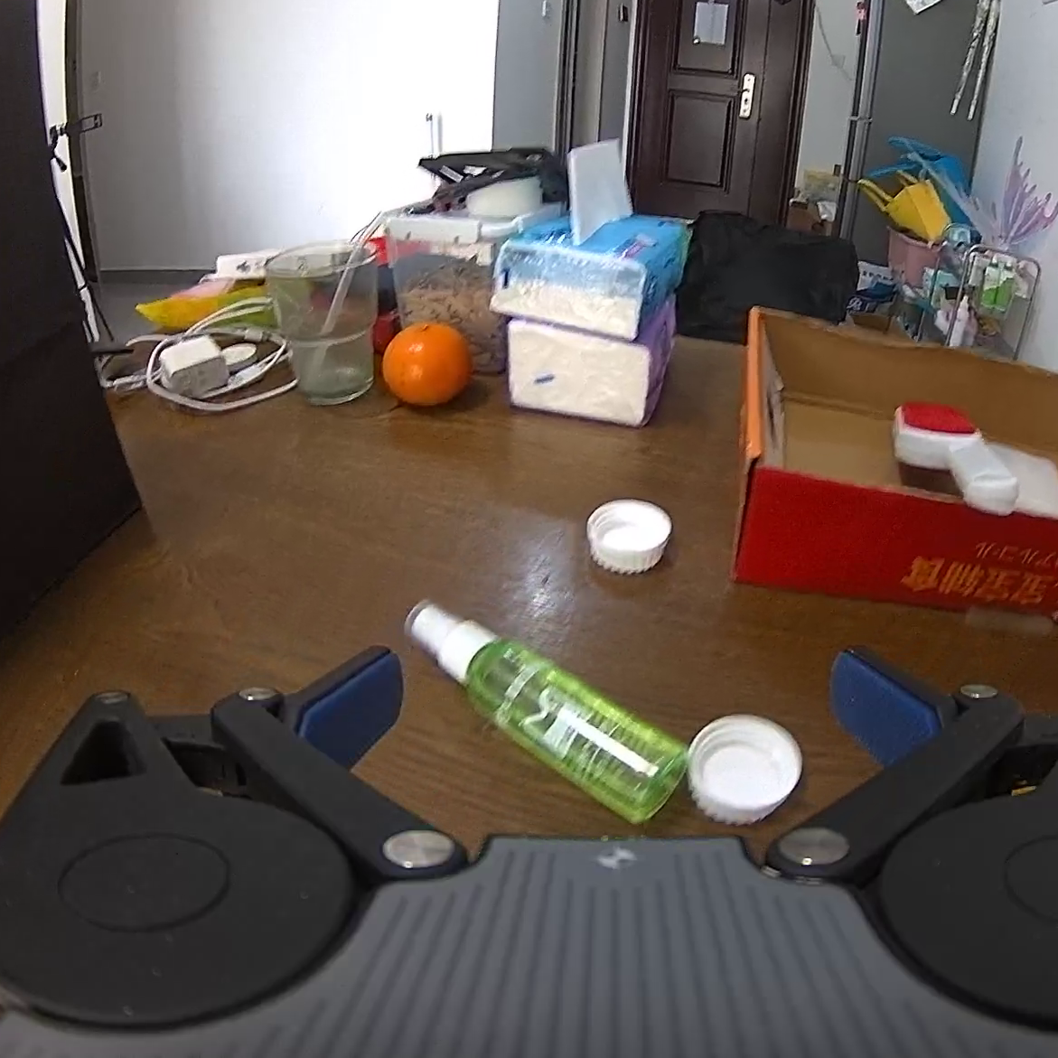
Prompt: If a portrait-mode effect kept the foreground crisp and blurred the background, which of the round orange fruit at (429,362) or the white cap at (745,766) would end up blurrier?
Response: The round orange fruit.

Prompt: If the white cap at (745,766) should be pushed away from the round orange fruit at (429,362), do the fingers go on its right or left side in the camera image?
Response: Left.

Prompt: If a point cloud filter discards everything beyond a cutoff distance, which of the white cap at (745,766) or the round orange fruit at (429,362) could survive while the other is cut?
Response: The white cap.

Prompt: From this camera angle, which side of the round orange fruit at (429,362) should you search to find the white cap at (745,766): right or left?
Response: Right.

